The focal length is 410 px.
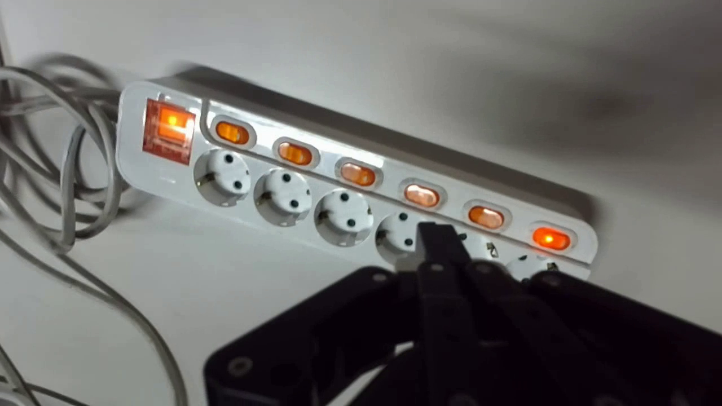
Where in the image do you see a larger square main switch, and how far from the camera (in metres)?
(171, 125), 0.265 metres

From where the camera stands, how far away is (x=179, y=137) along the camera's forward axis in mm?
267

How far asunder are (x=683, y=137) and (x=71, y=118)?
42.6 cm

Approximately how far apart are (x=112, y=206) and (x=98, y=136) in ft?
0.162

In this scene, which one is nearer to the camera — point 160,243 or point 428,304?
point 428,304

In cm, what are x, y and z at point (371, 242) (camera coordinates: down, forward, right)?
(2.5, 27.1, 0.6)

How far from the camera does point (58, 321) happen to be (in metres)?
0.387

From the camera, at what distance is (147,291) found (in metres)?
0.362

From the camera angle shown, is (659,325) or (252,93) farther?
(252,93)

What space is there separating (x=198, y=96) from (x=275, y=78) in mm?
53

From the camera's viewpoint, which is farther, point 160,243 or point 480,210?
point 160,243

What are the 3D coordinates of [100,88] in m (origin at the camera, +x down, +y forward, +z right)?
(-0.086, 0.304, -0.192)

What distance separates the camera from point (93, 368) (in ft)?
1.323

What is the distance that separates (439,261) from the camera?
0.436 ft

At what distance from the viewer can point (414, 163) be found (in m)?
0.263

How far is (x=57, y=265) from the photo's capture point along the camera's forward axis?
364mm

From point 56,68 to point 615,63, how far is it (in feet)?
1.251

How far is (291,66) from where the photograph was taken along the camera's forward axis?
279 mm
